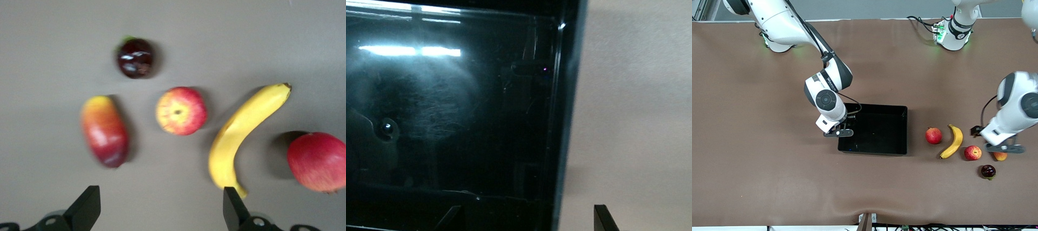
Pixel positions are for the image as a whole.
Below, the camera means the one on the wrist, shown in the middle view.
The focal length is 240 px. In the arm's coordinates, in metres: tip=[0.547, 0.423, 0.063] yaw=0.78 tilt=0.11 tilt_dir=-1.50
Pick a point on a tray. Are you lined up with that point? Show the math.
Tray: pixel (439, 129)
Where the gripper would land: (536, 180)
Offset right in the image ~ -0.083 m
Offset up in the image ~ 0.047 m
Image right, in the arm's axes = (cos(yaw), sin(yaw)) = (cos(0.78), sin(0.78)) = (0.711, 0.703)
Image up, in the arm's axes = (-sin(yaw), cos(yaw)) = (-0.703, 0.711)
Move = offset right * image right + offset up * image up = -0.083 * (0.711, 0.703) + 0.047 * (-0.703, 0.711) = (-0.092, -0.025) m
New position = tip + move = (0.547, 0.423) + (-0.092, -0.025) = (0.455, 0.398) m
Distance to move = sqrt((-0.092)**2 + (-0.025)**2) = 0.095 m
Lined up (within 0.02 m)? 0.095 >= 0.02, so no
